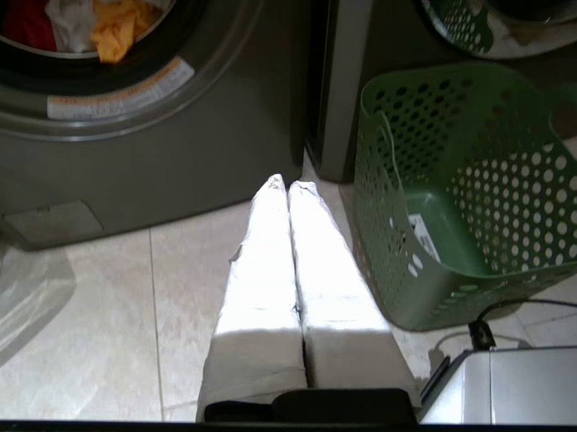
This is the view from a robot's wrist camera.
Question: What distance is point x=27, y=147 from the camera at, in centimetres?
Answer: About 58.8 cm.

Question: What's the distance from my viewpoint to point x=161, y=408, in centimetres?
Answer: About 65.0 cm.

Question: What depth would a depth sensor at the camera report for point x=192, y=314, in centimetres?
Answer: About 74.4 cm.

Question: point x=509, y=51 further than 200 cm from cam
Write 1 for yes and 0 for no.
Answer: 0

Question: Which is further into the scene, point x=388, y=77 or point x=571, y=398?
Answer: Point x=388, y=77.

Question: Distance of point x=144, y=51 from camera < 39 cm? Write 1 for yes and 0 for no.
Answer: 0

